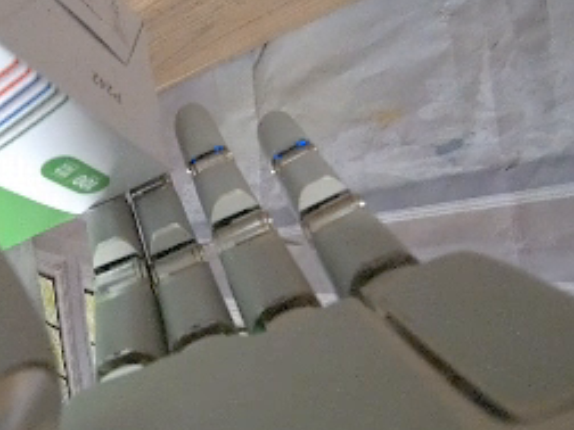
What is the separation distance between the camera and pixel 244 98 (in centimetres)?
59.5

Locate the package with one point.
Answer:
(12, 42)

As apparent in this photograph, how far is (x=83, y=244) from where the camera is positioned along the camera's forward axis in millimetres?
714

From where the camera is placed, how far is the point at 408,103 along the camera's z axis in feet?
1.674

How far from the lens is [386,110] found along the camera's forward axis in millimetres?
518

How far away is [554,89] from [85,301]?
0.592 meters

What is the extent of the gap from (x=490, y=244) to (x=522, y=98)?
0.108 m

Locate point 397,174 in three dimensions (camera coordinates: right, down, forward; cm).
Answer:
(9.1, -3.4, 50.9)

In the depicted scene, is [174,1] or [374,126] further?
[374,126]

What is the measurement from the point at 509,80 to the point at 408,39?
0.294ft

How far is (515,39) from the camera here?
18.75 inches

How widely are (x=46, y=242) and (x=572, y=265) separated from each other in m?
0.666

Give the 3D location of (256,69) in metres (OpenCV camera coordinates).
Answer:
(-0.039, -0.152, 0.590)

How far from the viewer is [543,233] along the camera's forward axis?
456 millimetres

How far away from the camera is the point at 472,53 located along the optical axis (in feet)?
1.606

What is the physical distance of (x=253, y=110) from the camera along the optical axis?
0.586 m

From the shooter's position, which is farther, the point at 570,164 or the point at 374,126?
the point at 374,126
